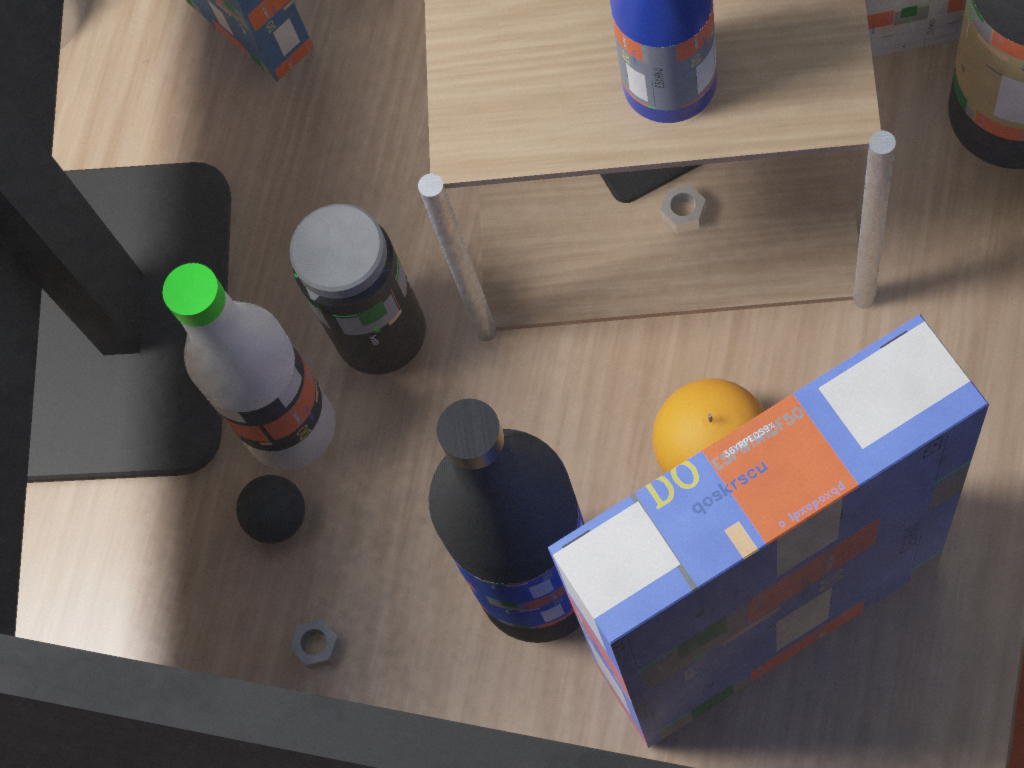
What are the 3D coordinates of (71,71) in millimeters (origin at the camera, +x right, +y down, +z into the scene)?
(-308, -219, 1370)

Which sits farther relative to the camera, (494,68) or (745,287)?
(745,287)

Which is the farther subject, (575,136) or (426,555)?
(426,555)

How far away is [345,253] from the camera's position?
1.137 metres

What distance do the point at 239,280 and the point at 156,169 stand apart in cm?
10.0

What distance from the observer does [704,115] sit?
3.452 ft

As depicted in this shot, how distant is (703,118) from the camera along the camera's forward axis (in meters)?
1.052

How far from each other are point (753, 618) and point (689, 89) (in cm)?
27.8

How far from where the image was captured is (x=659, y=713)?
109.0 cm

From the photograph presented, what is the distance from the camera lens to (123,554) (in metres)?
1.244

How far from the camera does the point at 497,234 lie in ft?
4.199

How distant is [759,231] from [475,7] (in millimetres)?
268

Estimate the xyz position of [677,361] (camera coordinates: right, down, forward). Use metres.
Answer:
(0.105, -0.014, 1.241)

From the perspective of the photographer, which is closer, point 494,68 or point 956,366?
point 956,366

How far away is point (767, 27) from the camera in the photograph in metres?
1.065

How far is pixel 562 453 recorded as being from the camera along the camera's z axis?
123.0 cm

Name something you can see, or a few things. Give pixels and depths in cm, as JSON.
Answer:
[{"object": "ball", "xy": [270, 509], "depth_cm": 119.8}, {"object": "bottle", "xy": [250, 371], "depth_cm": 110.7}]

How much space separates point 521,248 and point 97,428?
0.298 m
